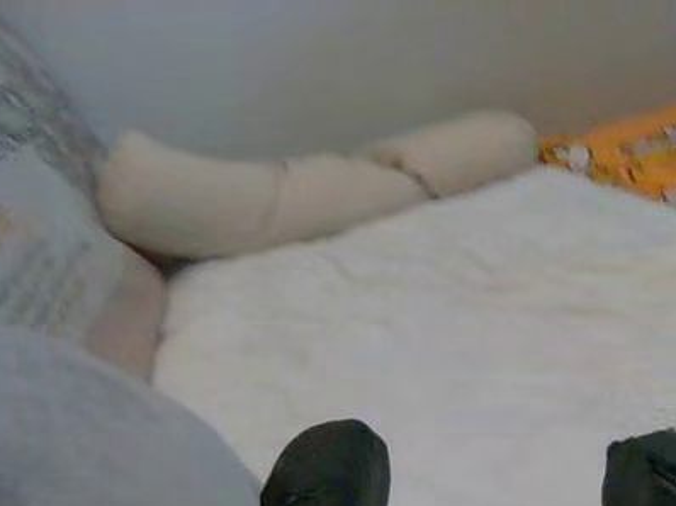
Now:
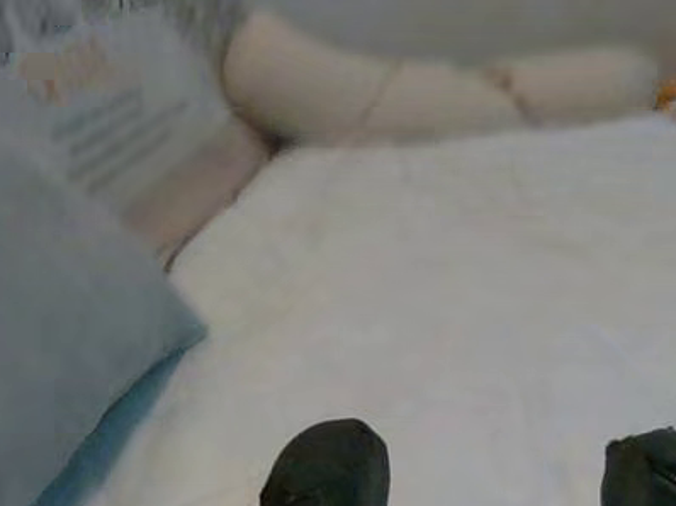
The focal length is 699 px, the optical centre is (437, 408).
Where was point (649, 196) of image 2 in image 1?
[611, 244]
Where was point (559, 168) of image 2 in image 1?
[502, 235]
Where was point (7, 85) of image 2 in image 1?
out of view
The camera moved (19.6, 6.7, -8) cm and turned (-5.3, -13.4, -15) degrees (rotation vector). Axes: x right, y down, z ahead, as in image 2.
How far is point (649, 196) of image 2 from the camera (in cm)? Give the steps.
Same point in image 1: (611, 244)
Lens distortion: small
Without the rotation = (611, 244) rotated by (5.3, 13.4, 15) degrees = (857, 235)
Disparity in x = 857 - 649 = 208 px
Pixels from centre = 857 - 437 = 420 px
Depth = (focal length * move right - pixels from centre * move ahead) / disparity = (699 * 19.6 - 420 * (-8)) / 208 = (13700.4 - (-3360)) / 208 = 17060.4 / 208 = 82.0 cm
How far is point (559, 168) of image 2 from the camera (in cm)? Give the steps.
Same point in image 1: (502, 235)
Lens distortion: small
Without the rotation = (502, 235) rotated by (5.3, 13.4, 15) degrees = (733, 200)
Disparity in x = 733 - 559 = 174 px
Pixels from centre = 733 - 437 = 296 px
Depth = (focal length * move right - pixels from centre * move ahead) / disparity = (699 * 19.6 - 296 * (-8)) / 174 = (13700.4 - (-2368)) / 174 = 16068.4 / 174 = 92.3 cm
